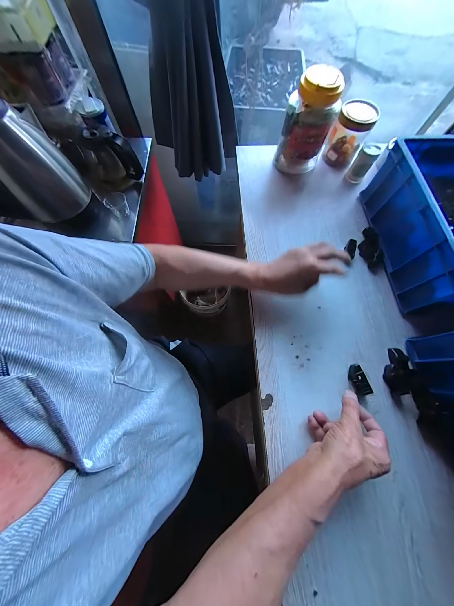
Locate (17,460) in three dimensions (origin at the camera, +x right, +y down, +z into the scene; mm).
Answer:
(-150, 112, 137)

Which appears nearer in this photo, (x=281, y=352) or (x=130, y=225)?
(x=281, y=352)

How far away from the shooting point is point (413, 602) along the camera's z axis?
25.3cm

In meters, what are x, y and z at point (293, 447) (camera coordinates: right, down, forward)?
(0.109, 0.234, 0.313)

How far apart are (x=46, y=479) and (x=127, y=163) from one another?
639 mm

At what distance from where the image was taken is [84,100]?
0.477 meters

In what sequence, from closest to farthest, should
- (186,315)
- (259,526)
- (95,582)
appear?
(95,582)
(259,526)
(186,315)

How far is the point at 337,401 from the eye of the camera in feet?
1.096

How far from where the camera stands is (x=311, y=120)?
0.414m

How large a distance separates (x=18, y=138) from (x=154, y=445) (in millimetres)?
583

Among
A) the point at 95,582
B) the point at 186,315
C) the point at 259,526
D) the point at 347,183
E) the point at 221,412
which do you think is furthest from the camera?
the point at 186,315

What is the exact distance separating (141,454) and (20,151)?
57.3 centimetres

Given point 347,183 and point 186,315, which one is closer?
point 347,183

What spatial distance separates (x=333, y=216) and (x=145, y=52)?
76.9cm

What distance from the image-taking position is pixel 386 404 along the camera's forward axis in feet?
1.103

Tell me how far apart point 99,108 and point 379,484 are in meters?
0.976

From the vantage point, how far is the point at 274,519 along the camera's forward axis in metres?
0.216

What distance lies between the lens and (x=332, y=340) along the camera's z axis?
375 millimetres

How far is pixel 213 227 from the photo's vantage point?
1.534 meters

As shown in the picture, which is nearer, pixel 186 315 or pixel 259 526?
pixel 259 526

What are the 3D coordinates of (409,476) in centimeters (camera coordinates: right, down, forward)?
(28.9, 27.4, 30.5)

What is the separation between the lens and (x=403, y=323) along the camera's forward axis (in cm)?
38.5

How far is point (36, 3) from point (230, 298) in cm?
125.3
